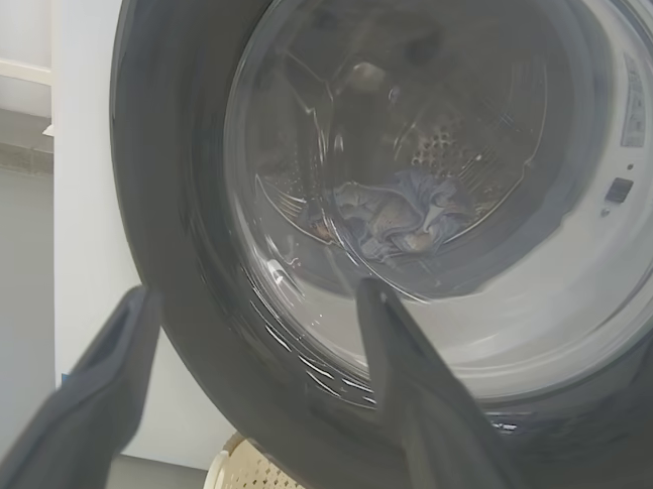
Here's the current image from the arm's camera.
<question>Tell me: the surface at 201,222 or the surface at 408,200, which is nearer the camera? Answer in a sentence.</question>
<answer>Of the two, the surface at 201,222 and the surface at 408,200, the one nearest the camera is the surface at 201,222.</answer>
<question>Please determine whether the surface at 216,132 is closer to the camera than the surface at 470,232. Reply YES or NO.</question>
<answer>YES.</answer>
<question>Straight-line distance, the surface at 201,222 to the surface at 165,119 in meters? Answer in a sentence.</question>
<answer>Measured in 3D, the distance from the surface at 201,222 to the surface at 165,119 is 0.090 metres.</answer>
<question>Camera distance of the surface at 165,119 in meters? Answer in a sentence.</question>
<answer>The distance from the camera to the surface at 165,119 is 0.373 metres.</answer>
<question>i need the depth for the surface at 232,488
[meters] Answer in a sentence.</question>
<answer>The surface at 232,488 lies at roughly 0.524 metres from the camera.</answer>
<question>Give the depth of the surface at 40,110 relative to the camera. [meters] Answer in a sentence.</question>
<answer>The z-distance from the camera to the surface at 40,110 is 1.247 metres.</answer>
